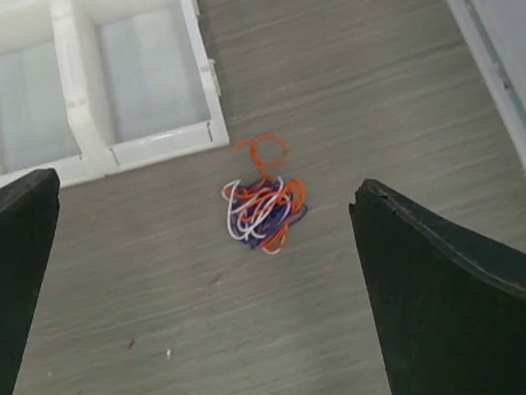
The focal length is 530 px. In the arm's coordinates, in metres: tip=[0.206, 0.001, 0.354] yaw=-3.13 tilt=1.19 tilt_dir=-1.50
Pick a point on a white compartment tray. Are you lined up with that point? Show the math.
White compartment tray: pixel (12, 28)
Going straight down, the gripper lands at: (265, 259)
Error right in the picture: about -0.243 m
Error up in the picture: about 0.222 m
Picture right, in the arm's axes = (cos(yaw), sin(yaw)) = (cos(-3.13), sin(-3.13)) = (-1.000, -0.012)
Picture up, in the arm's axes = (-sin(yaw), cos(yaw)) = (0.012, -1.000)
Move = error right * picture right + error up * picture up = -0.243 * (-1.000, -0.012) + 0.222 * (0.012, -1.000) = (0.246, -0.219) m
New position = tip + move = (0.206, 0.001) + (0.246, -0.219) = (0.452, -0.218) m
Length of the move = sqrt(0.246^2 + (-0.219)^2) = 0.329 m
Lined up (within 0.02 m)? 0.329 >= 0.02, so no
